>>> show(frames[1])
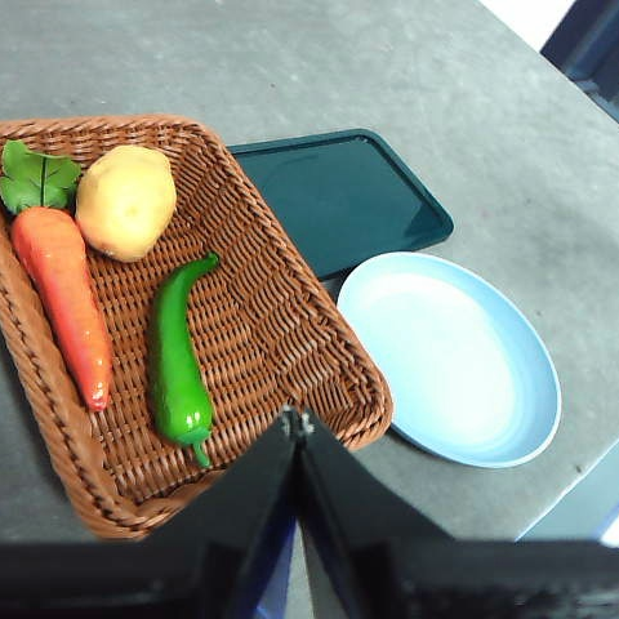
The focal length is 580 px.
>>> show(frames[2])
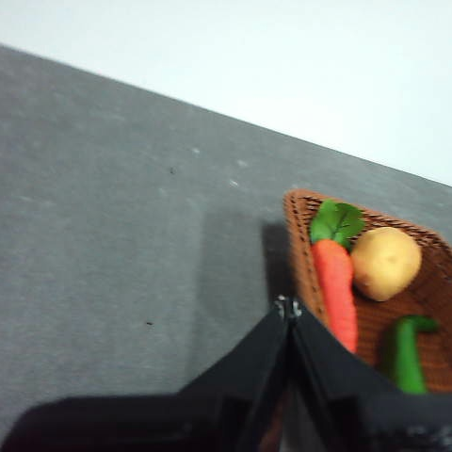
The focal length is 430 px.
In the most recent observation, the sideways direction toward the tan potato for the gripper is right.
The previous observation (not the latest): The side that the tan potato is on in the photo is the left.
